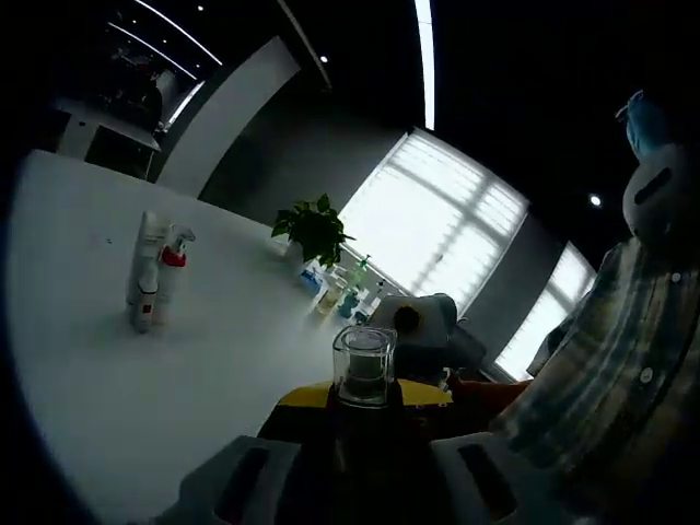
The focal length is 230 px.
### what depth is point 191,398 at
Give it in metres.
0.22 m

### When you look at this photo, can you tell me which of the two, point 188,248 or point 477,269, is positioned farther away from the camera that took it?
point 477,269

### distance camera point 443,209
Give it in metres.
2.34 m

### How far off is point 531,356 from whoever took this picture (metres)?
1.96 m

